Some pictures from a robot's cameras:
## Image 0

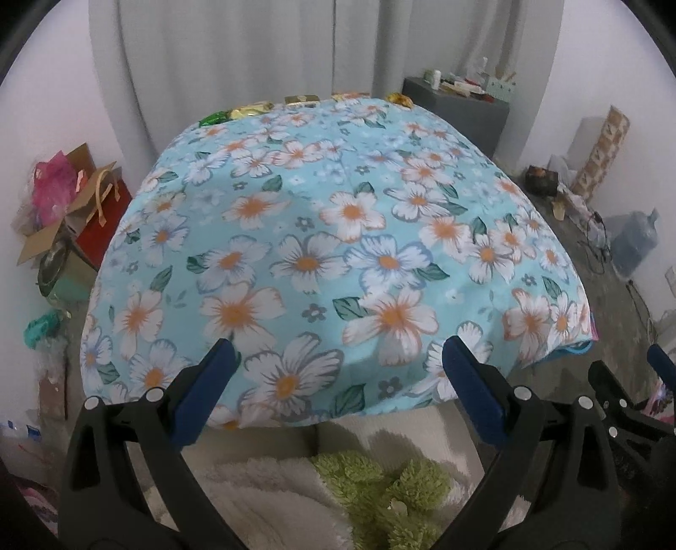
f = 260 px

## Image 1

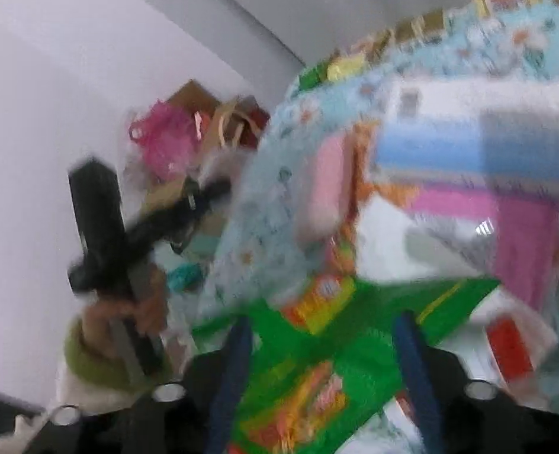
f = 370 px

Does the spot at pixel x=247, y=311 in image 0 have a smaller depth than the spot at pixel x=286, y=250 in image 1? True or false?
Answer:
True
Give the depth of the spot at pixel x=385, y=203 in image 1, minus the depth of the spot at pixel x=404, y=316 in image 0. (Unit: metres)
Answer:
0.070 m
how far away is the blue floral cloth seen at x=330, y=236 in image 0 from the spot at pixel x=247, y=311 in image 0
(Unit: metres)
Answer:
0.099 m
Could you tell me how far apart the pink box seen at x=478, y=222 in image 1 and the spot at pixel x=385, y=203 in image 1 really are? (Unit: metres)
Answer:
0.070 m
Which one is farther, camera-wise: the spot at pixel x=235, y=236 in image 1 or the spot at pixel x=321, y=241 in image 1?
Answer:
The spot at pixel x=235, y=236 in image 1
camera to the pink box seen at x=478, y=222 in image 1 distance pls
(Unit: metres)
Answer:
0.203 m
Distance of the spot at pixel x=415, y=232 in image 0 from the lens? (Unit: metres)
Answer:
0.240 m
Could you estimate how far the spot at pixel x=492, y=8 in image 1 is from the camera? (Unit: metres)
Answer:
0.316 m
